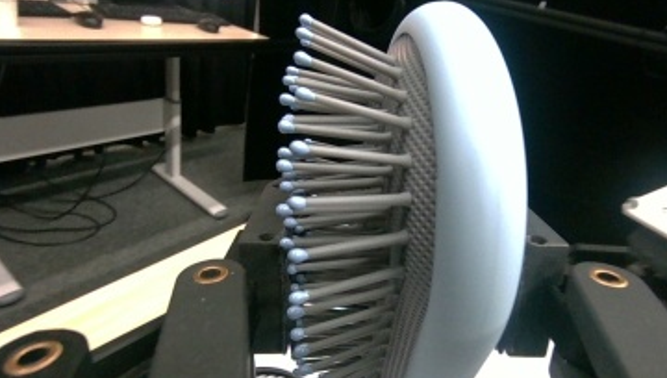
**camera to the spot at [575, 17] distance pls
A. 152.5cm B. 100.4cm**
B

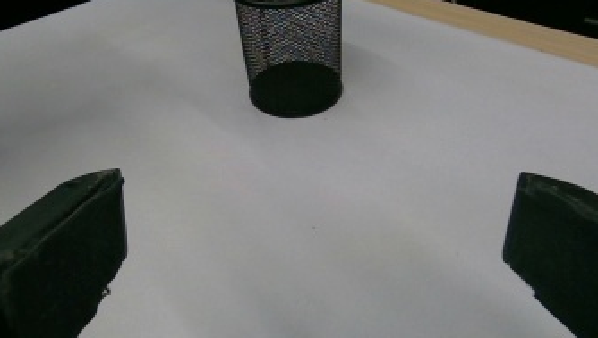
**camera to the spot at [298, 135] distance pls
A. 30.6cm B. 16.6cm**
A

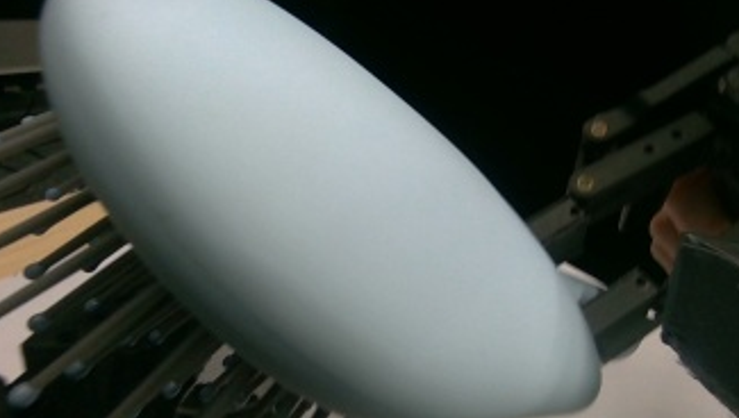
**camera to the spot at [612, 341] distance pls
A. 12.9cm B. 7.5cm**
A

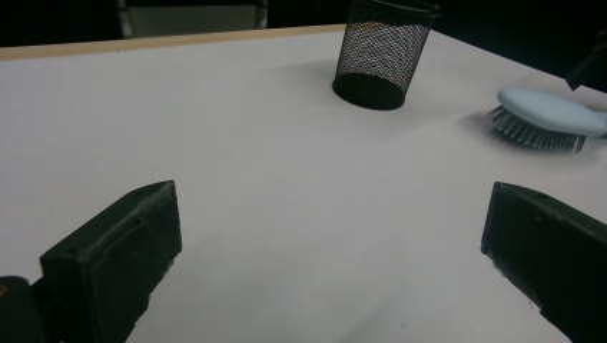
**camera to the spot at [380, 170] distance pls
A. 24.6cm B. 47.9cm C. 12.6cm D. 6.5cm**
A

